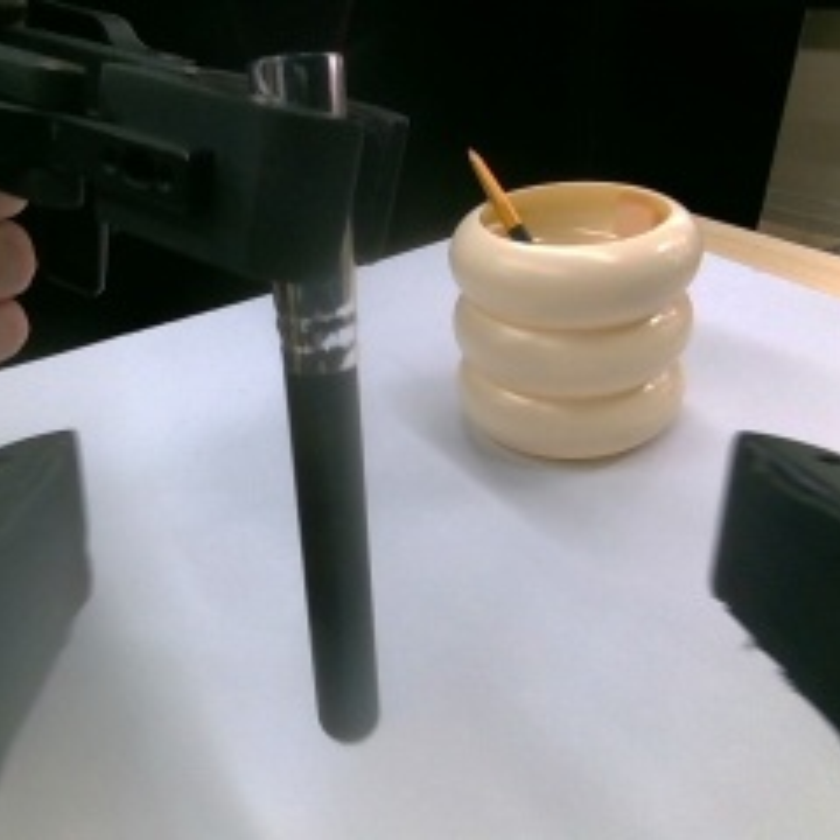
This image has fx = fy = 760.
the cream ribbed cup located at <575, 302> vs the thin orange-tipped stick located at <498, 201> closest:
the cream ribbed cup
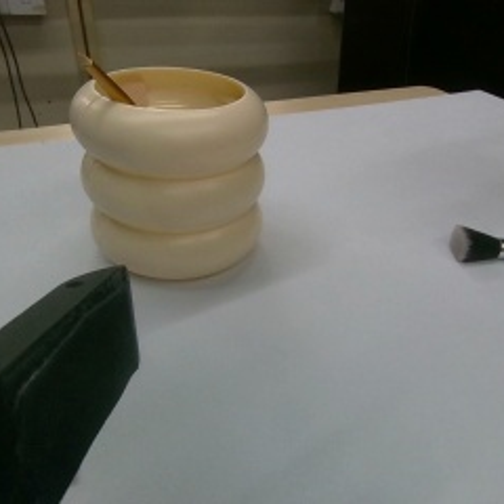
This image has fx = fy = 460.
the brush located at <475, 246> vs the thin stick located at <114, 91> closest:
the thin stick
